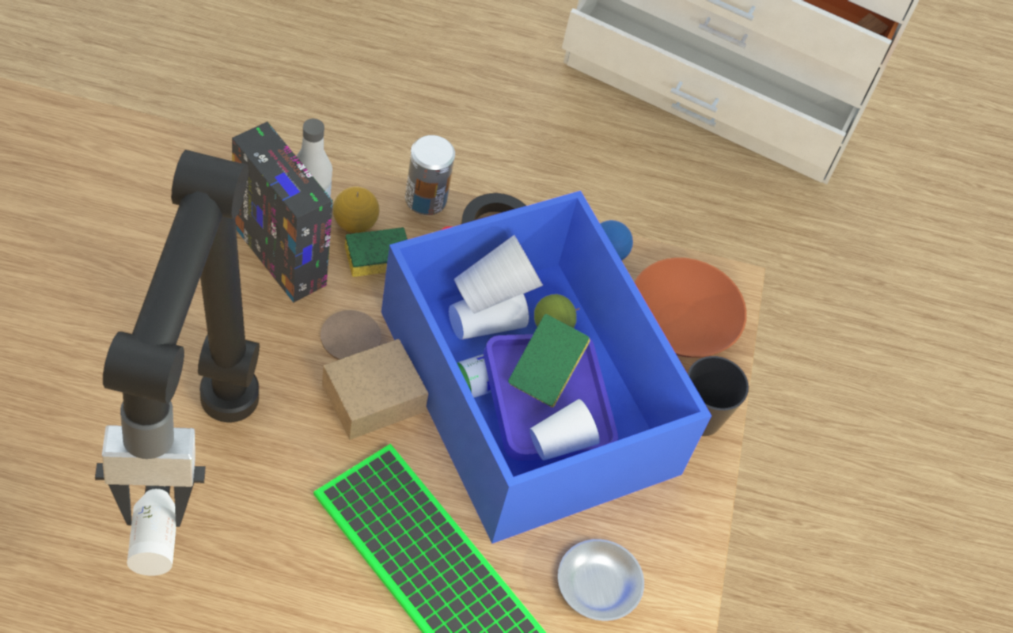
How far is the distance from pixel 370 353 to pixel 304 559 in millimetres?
308

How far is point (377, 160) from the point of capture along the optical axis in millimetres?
3287

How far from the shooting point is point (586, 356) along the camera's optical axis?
223.0 cm

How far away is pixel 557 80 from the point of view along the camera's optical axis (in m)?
3.485

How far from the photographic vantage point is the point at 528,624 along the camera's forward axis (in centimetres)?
202.5

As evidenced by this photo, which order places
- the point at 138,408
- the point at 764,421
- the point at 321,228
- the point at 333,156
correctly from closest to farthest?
the point at 138,408, the point at 321,228, the point at 764,421, the point at 333,156

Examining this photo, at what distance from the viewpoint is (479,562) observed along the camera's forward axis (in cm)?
206.5

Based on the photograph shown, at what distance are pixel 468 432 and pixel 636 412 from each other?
307 millimetres

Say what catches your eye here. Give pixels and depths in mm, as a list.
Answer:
- coaster (349, 334): 2249 mm
- can (429, 175): 2305 mm

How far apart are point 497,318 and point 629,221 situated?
1.112m

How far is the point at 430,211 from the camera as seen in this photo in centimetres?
238.0

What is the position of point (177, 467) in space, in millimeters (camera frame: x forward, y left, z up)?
(1722, 366, -168)

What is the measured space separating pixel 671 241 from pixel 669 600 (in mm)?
1311

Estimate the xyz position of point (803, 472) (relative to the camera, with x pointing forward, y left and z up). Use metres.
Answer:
(3.007, -0.578, -0.304)

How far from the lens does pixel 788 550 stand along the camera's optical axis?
290.8 cm

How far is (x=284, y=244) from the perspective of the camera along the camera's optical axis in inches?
86.00

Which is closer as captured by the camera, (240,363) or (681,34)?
(240,363)

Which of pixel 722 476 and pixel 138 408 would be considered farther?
pixel 722 476
